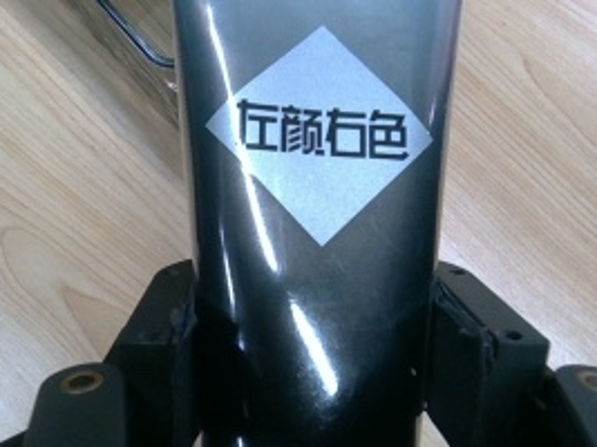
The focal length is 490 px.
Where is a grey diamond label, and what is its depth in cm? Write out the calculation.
Position in the image: (323, 135)
Opposite edges: (260, 74), (379, 192)
Size in pixels = √((379 − 260)² + (192 − 74)²) = 168 px
Physical size ≈ 2.5 cm
Depth = focal length × physical size / size in pixels = 490 × 2.5 / 168 = 7.3 cm
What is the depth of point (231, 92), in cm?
7.3
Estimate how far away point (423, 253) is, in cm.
7.8
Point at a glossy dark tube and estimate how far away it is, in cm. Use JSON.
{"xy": [316, 79], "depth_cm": 7.2}
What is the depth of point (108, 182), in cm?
23.3
